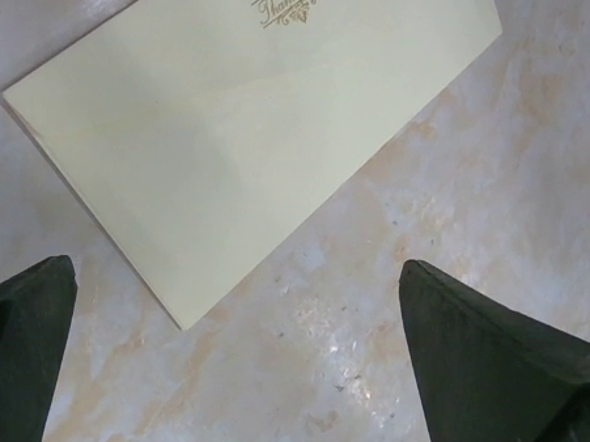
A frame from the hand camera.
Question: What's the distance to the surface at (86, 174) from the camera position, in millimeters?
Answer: In this image, the depth of the surface at (86, 174) is roughly 183 millimeters.

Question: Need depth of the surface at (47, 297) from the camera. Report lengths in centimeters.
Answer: The surface at (47, 297) has a depth from the camera of 12.4 centimeters.

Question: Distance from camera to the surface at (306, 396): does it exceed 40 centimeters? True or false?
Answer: False.

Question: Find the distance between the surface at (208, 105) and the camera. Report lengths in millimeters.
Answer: The distance from the camera to the surface at (208, 105) is 206 millimeters.

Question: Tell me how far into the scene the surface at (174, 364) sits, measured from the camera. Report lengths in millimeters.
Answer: Measured from the camera, the surface at (174, 364) is 219 millimeters away.

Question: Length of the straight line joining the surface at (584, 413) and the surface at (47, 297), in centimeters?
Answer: The distance separating the surface at (584, 413) and the surface at (47, 297) is roughly 10.5 centimeters.

